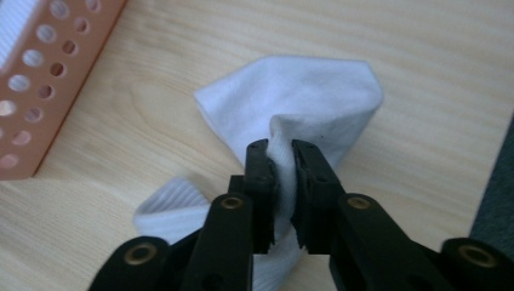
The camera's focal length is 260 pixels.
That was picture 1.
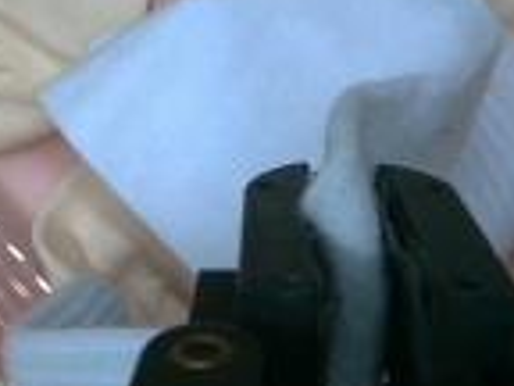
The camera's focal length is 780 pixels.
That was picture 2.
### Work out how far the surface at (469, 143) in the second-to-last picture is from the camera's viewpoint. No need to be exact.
14 cm, roughly.

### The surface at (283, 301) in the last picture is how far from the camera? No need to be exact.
Close to 8 cm.

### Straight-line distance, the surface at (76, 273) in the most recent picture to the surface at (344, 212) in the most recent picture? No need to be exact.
That's roughly 11 cm.

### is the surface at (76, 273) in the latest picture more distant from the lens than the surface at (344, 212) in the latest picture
yes

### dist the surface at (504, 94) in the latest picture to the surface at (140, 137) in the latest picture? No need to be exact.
Approximately 8 cm.

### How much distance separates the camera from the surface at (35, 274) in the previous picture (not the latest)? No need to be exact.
Close to 17 cm.

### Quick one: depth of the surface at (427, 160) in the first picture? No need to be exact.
About 14 cm.

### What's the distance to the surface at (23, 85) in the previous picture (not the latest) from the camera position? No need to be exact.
That's 14 cm.

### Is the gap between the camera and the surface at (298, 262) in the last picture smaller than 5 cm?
no

